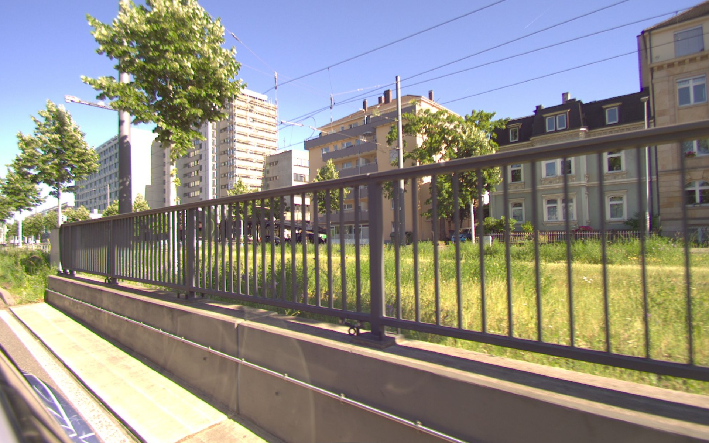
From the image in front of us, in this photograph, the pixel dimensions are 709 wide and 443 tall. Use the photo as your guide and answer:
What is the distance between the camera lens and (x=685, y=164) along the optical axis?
2722cm

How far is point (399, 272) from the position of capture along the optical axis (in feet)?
22.0

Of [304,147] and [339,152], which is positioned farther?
[304,147]

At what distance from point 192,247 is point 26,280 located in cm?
799

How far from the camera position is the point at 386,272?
715cm

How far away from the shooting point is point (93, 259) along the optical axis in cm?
616

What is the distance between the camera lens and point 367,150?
1795 inches

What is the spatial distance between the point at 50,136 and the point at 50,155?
0.72 m

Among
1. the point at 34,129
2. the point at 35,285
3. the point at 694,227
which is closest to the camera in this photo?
the point at 35,285

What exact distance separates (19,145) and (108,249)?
11002mm

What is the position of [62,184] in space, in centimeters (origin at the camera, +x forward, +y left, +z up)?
(1470, 1144, 140)

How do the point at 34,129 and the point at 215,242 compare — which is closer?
the point at 215,242

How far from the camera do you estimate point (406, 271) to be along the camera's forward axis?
6.57m

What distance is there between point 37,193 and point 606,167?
40.3 meters

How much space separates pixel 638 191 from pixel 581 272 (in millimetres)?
26917

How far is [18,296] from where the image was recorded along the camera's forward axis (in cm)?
763

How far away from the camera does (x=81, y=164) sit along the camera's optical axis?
1430cm

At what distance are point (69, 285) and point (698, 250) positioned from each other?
1539 cm

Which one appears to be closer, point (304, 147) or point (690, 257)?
point (690, 257)

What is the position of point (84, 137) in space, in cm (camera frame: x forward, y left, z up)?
(1522, 1092, 333)

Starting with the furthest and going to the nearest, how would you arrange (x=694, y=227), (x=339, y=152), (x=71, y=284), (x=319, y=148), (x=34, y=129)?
(x=319, y=148) → (x=339, y=152) → (x=694, y=227) → (x=34, y=129) → (x=71, y=284)

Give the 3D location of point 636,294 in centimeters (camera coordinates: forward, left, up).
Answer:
(520, -406, -101)

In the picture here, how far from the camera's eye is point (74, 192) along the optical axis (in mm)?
14957
